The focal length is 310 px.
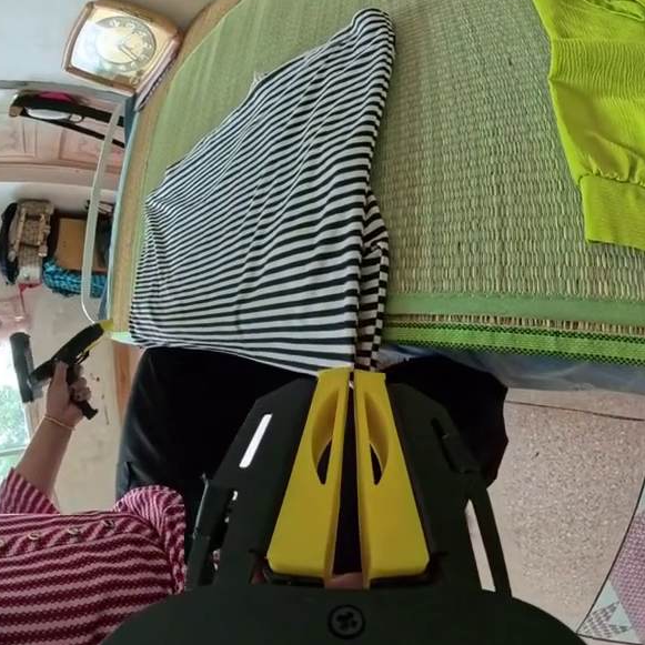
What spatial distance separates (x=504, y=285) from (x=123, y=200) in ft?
3.412

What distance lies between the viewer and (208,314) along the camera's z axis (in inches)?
13.87

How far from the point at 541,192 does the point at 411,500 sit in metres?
0.165

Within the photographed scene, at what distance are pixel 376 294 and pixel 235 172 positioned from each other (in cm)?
25.9

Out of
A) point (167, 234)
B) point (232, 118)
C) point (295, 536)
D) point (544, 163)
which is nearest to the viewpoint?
point (295, 536)

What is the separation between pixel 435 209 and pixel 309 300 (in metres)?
0.106

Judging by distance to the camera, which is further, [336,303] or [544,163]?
[336,303]

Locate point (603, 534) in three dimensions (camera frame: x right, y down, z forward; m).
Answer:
(0.585, 0.411, 0.367)

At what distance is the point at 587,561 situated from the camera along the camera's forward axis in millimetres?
373

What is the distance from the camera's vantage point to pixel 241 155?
0.338 m

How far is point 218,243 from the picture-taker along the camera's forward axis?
353 mm

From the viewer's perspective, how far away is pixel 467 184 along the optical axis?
0.540 ft

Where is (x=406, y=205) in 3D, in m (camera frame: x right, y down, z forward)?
(0.052, -0.076, 0.191)

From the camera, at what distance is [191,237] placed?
0.411 metres

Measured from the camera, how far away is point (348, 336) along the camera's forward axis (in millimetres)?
195

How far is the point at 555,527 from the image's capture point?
0.449 meters

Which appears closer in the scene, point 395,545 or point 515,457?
point 395,545

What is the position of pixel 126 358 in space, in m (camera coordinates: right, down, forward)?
(-1.738, 0.247, 2.442)

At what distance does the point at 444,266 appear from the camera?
169 mm

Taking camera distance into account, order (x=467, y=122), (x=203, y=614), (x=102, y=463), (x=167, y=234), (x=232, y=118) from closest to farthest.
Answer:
1. (x=203, y=614)
2. (x=467, y=122)
3. (x=232, y=118)
4. (x=167, y=234)
5. (x=102, y=463)

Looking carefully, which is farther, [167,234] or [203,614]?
[167,234]

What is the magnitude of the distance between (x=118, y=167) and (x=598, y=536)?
8.404 feet

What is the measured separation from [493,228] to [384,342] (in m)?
0.095
